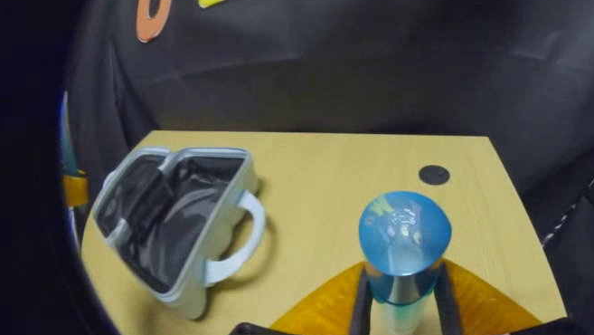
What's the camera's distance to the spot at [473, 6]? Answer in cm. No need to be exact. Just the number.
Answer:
44
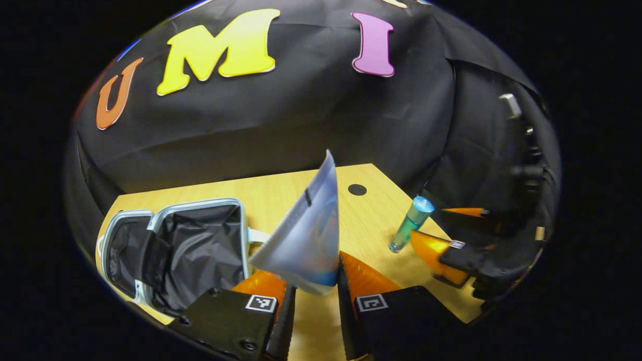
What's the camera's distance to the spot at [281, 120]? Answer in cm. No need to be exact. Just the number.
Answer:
40
